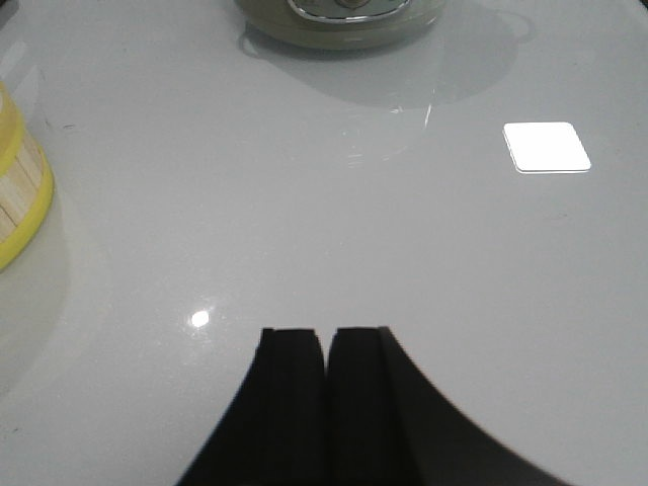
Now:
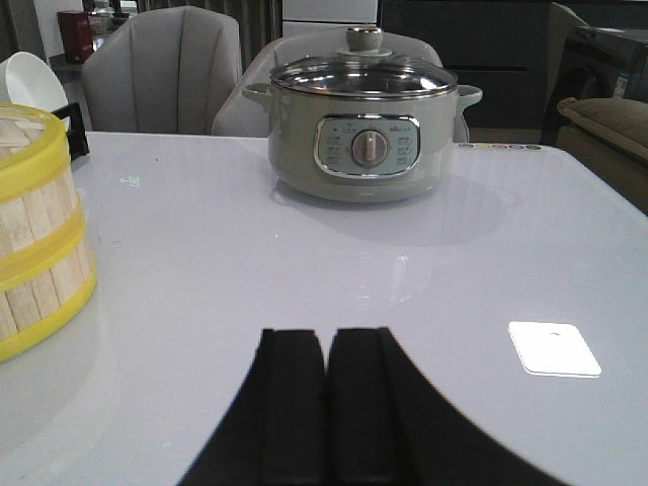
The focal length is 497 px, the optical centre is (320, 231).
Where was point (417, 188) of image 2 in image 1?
[414, 26]
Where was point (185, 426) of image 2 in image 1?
[175, 356]
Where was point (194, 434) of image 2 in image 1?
[186, 365]
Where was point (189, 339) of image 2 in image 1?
[168, 251]
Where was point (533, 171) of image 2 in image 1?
out of view
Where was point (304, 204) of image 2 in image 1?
[280, 55]
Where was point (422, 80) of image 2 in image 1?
out of view
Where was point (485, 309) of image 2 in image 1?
[490, 185]
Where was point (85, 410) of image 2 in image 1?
[67, 346]
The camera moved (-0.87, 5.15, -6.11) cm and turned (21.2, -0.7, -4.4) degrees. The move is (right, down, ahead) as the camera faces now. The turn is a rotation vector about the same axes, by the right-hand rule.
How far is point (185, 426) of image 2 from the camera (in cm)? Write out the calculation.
Match in image 1: (175, 356)
Lens distortion: small
Without the rotation = (175, 356) rotated by (-21.2, 0.7, 4.4) degrees = (137, 567)
Parallax in y = 567 - 426 = 141 px
Pixels from centre = 567 - 231 = 336 px
Depth = (focal length * move down - pixels from centre * move ahead) / parallax = (497 * 5.15 - 336 * (-6.11)) / 141 = (2559.55 - (-2052.96)) / 141 = 4612.51 / 141 = 32.7 cm
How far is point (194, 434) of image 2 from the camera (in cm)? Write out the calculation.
Match in image 1: (186, 365)
Lens distortion: small
Without the rotation = (186, 365) rotated by (-21.2, 0.7, 4.4) degrees = (148, 581)
Parallax in y = 581 - 434 = 147 px
Pixels from centre = 581 - 231 = 350 px
Depth = (focal length * move down - pixels from centre * move ahead) / parallax = (497 * 5.15 - 350 * (-6.11)) / 147 = (2559.55 - (-2138.5)) / 147 = 4698.05 / 147 = 32.0 cm
